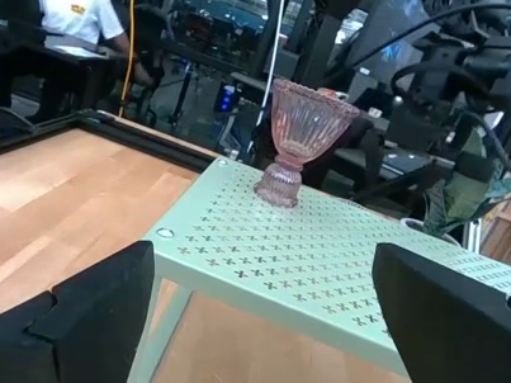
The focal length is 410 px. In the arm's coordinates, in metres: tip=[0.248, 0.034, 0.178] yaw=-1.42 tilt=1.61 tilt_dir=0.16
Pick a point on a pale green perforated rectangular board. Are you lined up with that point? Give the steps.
Pale green perforated rectangular board: pixel (278, 260)
Going straight down, the gripper lands: below the picture
Error right in the picture ≈ 0.041 m
Error up in the picture ≈ 0.116 m
Picture right, in the arm's axes = (cos(yaw), sin(yaw)) = (cos(-1.42), sin(-1.42)) = (0.150, -0.989)
Picture up, in the arm's axes = (-sin(yaw), cos(yaw)) = (0.989, 0.150)
Move = error right × picture right + error up × picture up = 0.041 × (0.150, -0.989) + 0.116 × (0.989, 0.150) = (0.121, -0.023) m
Goal = tip + move = (0.248, 0.034) + (0.121, -0.023) = (0.369, 0.011) m
Length of the move = √(0.121² + (-0.023)²) = 0.123 m
Lined up (within 0.02 m)? 0.123 ≥ 0.02, so no
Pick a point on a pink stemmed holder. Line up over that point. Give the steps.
Pink stemmed holder: pixel (312, 118)
Going straight down, the gripper lands: below the picture
Error right in the picture ≈ 0.046 m
Error up in the picture ≈ 0.197 m
Picture right, in the arm's axes = (cos(yaw), sin(yaw)) = (cos(-1.42), sin(-1.42)) = (0.150, -0.989)
Picture up, in the arm's axes = (-sin(yaw), cos(yaw)) = (0.989, 0.150)
Move = error right × picture right + error up × picture up = 0.046 × (0.150, -0.989) + 0.197 × (0.989, 0.150) = (0.202, -0.016) m
Goal = tip + move = (0.248, 0.034) + (0.202, -0.016) = (0.450, 0.018) m
Length of the move = √(0.202² + (-0.016)²) = 0.203 m
Already lined up (within 0.02 m)? 0.203 ≥ 0.02, so no
